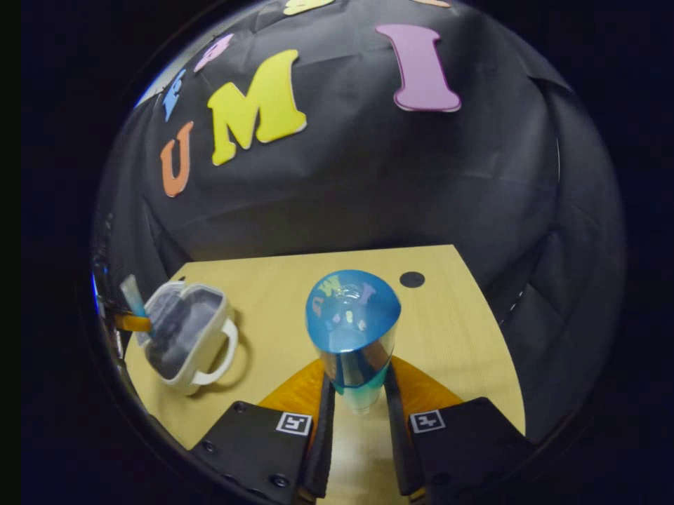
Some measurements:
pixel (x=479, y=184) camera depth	53.6 centimetres
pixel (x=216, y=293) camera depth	43.5 centimetres
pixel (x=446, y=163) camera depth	52.6 centimetres
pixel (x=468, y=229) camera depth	61.5 centimetres
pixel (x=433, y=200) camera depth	59.0 centimetres
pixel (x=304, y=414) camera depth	7.1 centimetres
